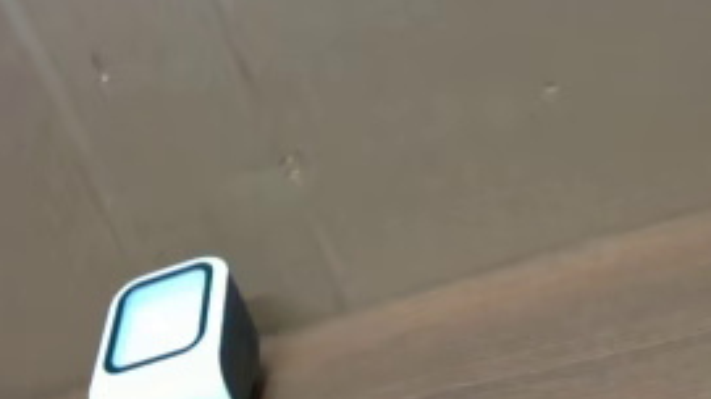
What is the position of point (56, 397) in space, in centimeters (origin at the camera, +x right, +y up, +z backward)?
(-24.9, -16.7, -72.4)

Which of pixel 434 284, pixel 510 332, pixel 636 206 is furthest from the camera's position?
pixel 434 284

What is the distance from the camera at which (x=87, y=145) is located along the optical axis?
656 millimetres

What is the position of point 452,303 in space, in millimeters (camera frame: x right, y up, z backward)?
(71, -74, -604)

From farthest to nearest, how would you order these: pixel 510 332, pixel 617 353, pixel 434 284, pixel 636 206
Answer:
pixel 434 284 > pixel 636 206 > pixel 510 332 > pixel 617 353

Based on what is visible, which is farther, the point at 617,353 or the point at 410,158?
the point at 410,158

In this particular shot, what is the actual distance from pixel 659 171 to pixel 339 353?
0.259 metres

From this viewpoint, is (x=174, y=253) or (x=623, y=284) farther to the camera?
(x=174, y=253)

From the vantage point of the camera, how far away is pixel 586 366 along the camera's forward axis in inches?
18.14

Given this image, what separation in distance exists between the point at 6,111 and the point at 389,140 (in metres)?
0.282

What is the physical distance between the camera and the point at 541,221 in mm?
615

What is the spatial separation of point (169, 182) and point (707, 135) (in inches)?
15.33

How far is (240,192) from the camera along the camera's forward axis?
0.648 m

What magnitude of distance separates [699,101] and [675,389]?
0.782ft

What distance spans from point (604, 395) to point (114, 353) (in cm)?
31.1

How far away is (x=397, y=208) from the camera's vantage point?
631mm

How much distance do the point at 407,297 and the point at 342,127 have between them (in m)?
0.135

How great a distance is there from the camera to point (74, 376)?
73.1 cm

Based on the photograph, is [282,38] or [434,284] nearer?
[282,38]

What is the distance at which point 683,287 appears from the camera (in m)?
0.501

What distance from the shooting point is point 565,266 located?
0.590 m

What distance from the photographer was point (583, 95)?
0.580 meters

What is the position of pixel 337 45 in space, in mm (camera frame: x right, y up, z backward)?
(-10, 103, -599)
